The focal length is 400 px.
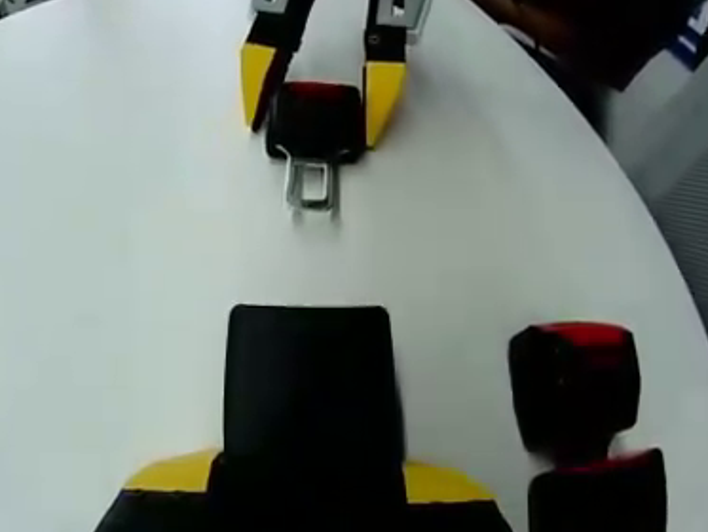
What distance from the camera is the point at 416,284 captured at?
0.168 m

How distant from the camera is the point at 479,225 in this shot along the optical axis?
19.2 cm

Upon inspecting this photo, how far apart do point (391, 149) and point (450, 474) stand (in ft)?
0.557

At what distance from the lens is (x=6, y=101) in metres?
0.221

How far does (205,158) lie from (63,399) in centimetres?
13.7

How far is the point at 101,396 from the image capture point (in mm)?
122

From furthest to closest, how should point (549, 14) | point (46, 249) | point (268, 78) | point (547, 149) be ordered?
point (549, 14)
point (547, 149)
point (268, 78)
point (46, 249)

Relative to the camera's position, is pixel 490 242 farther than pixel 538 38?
No

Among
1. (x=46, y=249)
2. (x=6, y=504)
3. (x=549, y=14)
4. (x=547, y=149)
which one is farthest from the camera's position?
(x=549, y=14)

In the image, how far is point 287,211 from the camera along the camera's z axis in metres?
0.181

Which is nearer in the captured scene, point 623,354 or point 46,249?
point 623,354

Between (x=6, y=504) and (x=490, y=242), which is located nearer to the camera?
(x=6, y=504)

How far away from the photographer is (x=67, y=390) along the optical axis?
119mm

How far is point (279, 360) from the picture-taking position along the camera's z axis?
105mm

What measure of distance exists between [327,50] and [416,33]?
0.378 feet

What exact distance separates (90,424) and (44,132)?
205 mm

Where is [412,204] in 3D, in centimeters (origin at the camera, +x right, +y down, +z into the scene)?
(2.9, -3.0, 19.4)

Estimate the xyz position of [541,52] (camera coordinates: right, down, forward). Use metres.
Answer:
(0.408, -0.441, 0.694)

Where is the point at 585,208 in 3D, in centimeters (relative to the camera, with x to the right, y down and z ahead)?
(14.2, -3.5, 21.4)

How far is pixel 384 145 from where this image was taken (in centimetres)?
21.6

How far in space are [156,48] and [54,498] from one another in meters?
0.324

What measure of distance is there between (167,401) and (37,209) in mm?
135

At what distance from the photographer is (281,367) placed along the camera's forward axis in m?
0.104
